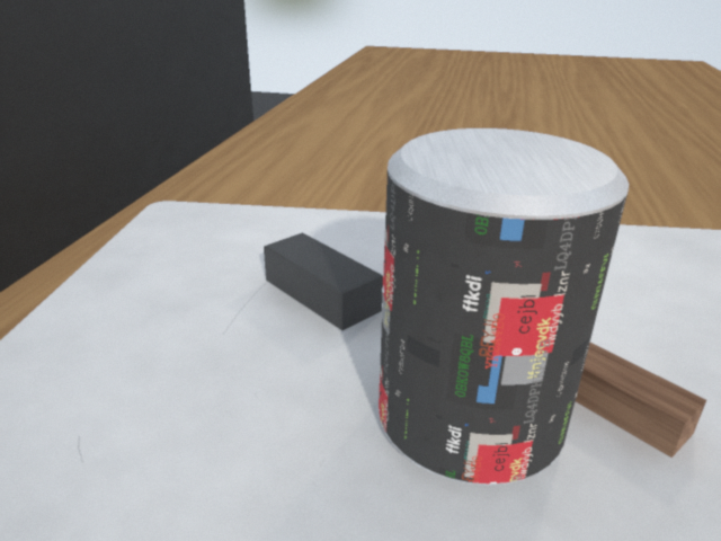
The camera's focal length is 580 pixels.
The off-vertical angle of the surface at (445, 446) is 0°.
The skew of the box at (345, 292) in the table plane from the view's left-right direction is 48°.
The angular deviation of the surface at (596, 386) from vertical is 0°.
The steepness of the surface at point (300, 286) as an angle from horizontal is 90°.
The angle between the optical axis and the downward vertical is 61°.
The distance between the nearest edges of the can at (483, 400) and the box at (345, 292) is 4 centimeters.
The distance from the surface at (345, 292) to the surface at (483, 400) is 11 centimeters.
